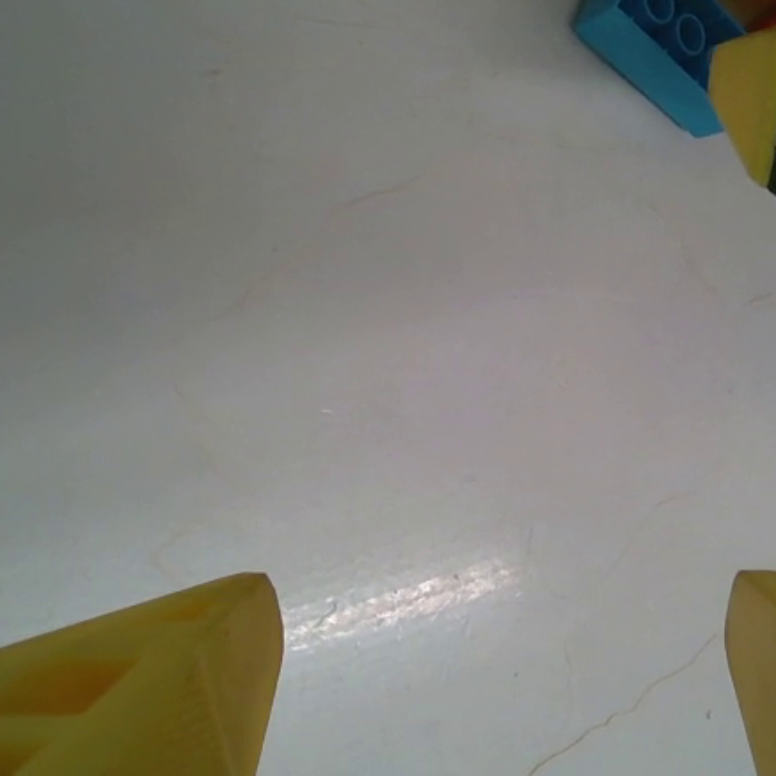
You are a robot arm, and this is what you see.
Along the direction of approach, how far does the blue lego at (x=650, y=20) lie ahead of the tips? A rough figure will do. Still 17 cm.
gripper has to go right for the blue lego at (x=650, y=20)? Yes.
